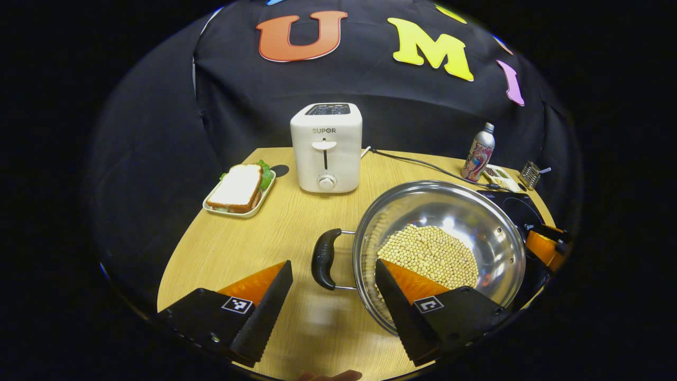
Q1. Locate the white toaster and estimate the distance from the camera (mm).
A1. <327, 146>, 239 mm

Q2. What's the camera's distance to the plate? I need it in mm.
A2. About 285 mm.

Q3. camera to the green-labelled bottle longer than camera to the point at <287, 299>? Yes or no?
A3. I can't see the green-labelled bottle here.

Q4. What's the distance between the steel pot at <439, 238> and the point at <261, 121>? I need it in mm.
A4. About 604 mm.

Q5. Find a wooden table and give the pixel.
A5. <248, 248>

